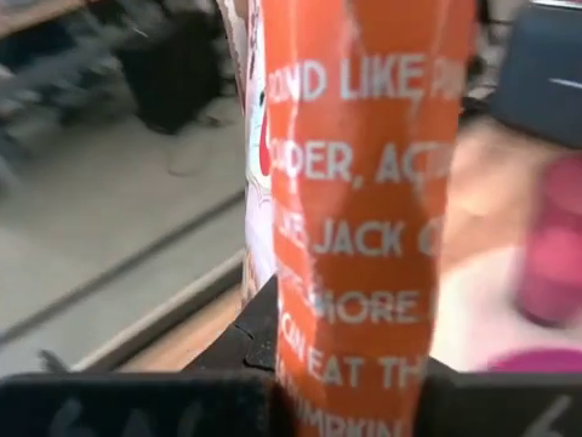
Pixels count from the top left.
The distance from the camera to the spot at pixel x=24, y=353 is 148 cm.
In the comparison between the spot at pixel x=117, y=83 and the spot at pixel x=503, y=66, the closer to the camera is the spot at pixel x=503, y=66.
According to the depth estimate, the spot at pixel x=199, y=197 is 202 cm from the camera.
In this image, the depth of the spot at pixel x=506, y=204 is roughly 53 cm.
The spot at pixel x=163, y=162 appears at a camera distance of 230 cm.
